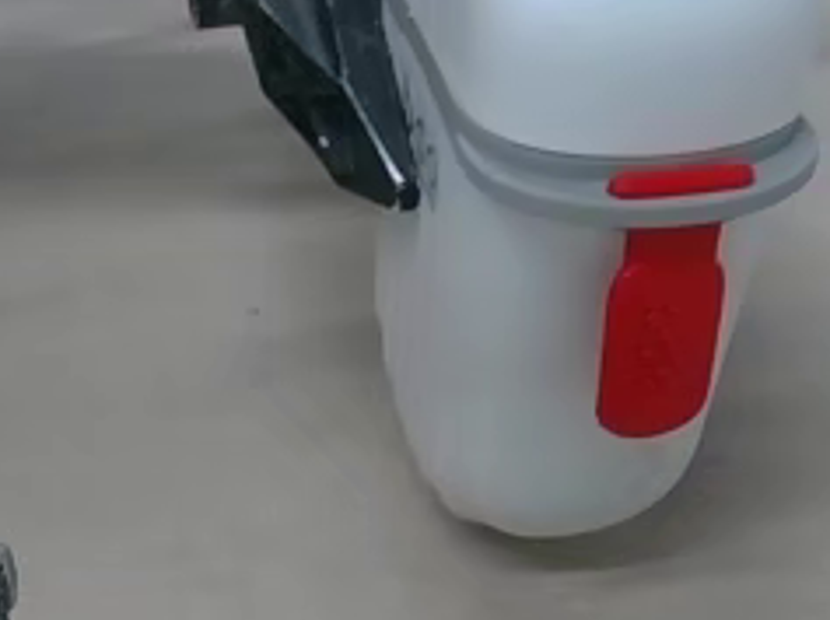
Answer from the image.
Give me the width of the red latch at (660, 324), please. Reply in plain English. A gripper closing on the red latch at (660, 324) needs an opening of about 0.5in.
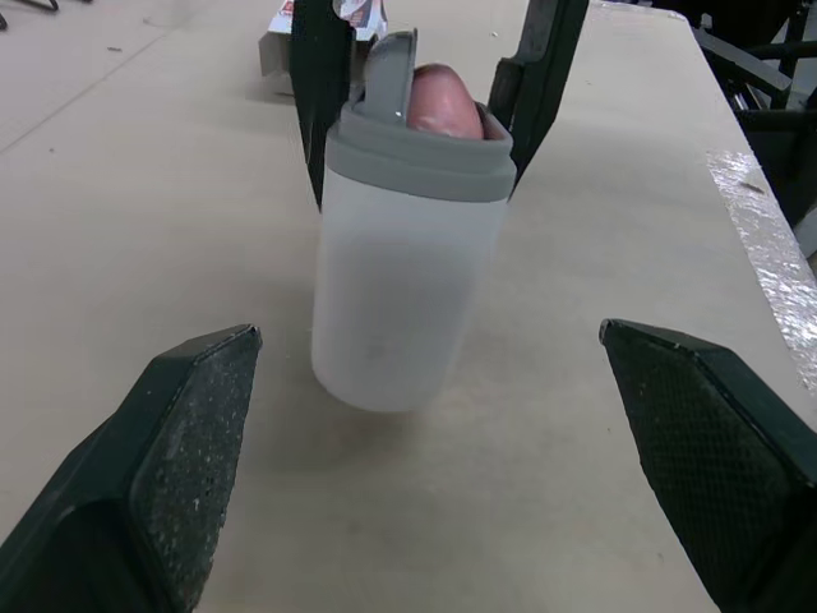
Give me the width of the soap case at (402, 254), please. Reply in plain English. A gripper closing on the soap case at (402, 254) needs an opening of about 1.7in.
